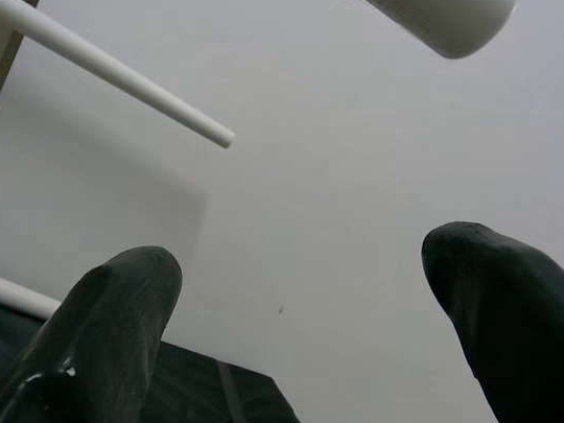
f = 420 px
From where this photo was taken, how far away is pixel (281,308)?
70.6 centimetres
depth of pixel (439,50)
17.8 centimetres
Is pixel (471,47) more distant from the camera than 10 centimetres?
yes
